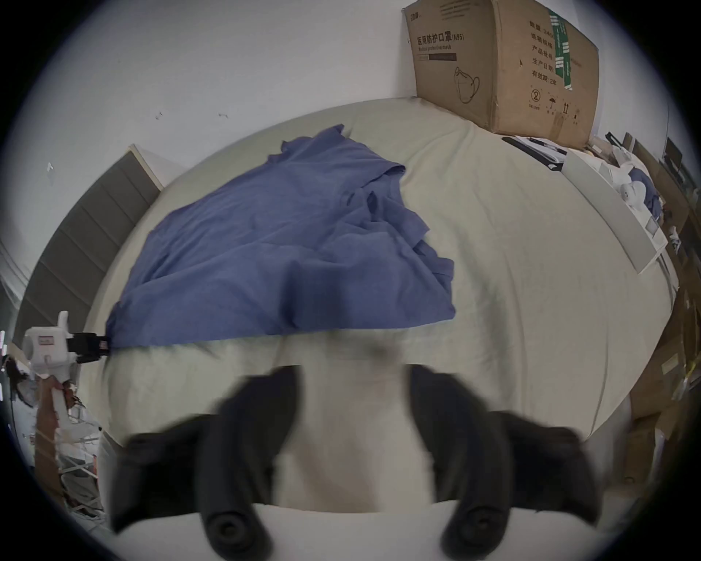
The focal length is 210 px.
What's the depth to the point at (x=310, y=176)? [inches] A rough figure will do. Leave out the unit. 12
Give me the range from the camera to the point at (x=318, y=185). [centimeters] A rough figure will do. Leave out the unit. 29
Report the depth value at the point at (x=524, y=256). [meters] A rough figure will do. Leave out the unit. 0.17
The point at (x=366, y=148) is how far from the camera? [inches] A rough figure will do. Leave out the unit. 13
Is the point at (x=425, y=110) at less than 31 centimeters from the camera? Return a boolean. false
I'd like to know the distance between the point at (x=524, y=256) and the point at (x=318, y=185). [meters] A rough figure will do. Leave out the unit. 0.29
